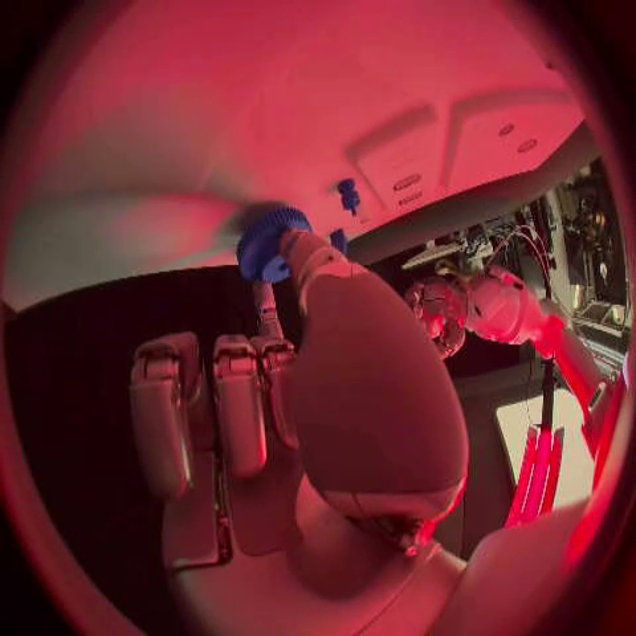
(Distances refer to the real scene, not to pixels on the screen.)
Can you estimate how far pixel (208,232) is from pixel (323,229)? 0.124 meters
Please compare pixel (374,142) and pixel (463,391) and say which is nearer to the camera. pixel (374,142)
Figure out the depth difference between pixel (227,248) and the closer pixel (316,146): 0.076 meters
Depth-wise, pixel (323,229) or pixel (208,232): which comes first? pixel (208,232)
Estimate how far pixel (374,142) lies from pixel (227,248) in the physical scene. 0.136 meters
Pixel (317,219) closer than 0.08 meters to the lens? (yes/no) no
